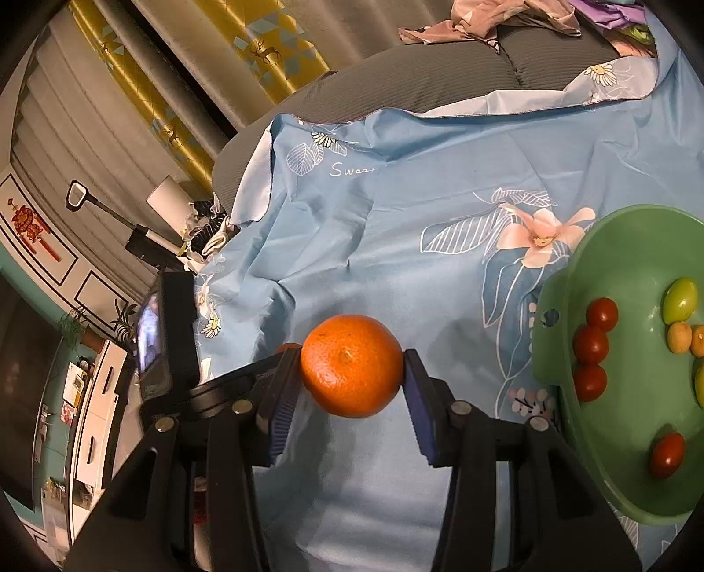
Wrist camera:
What's the camera's distance to point 547,285 in millimetres? Number only.
128
Is point 579,247 nearer than 60 mm to the camera or not? Reply YES or NO.
NO
What is the distance between the camera and point 342,174 in millimetres? Number only.
501
